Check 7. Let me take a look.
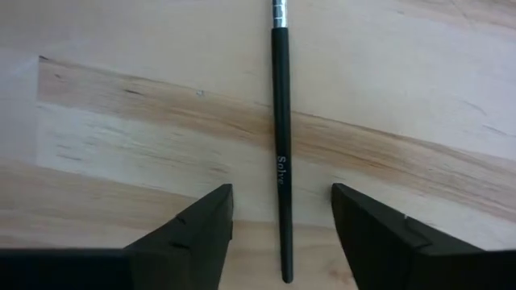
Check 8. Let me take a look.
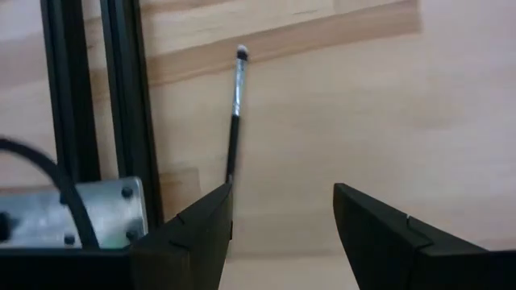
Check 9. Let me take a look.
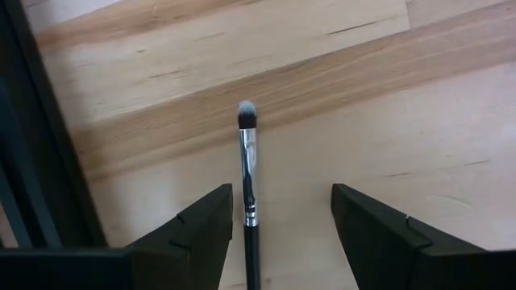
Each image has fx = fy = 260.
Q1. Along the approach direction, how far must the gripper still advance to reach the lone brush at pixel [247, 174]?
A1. 1.0 cm

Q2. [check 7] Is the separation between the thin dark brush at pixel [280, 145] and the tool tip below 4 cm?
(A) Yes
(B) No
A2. (A)

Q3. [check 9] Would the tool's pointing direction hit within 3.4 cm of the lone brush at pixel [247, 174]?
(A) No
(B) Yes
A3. (B)

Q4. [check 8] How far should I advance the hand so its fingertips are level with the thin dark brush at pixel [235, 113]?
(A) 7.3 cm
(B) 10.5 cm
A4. (B)

